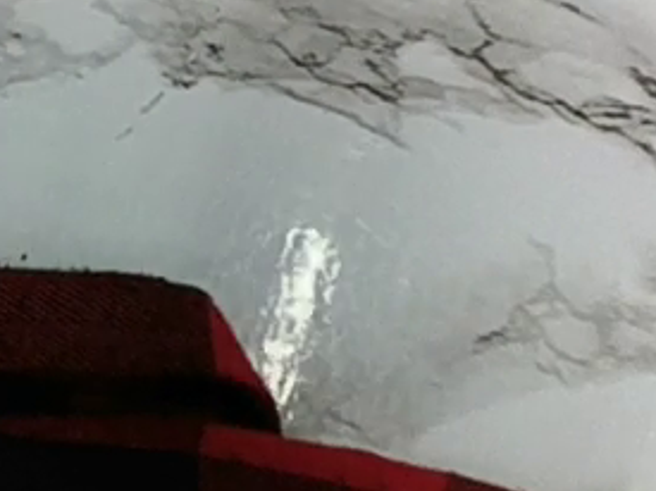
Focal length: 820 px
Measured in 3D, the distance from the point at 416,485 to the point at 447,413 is 27 millimeters.
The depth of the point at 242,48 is 161 millimeters.
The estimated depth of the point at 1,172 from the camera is 149 millimeters.
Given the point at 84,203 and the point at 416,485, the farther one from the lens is the point at 84,203.
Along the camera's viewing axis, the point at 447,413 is 147 millimeters out.
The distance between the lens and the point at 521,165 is 161 millimeters.
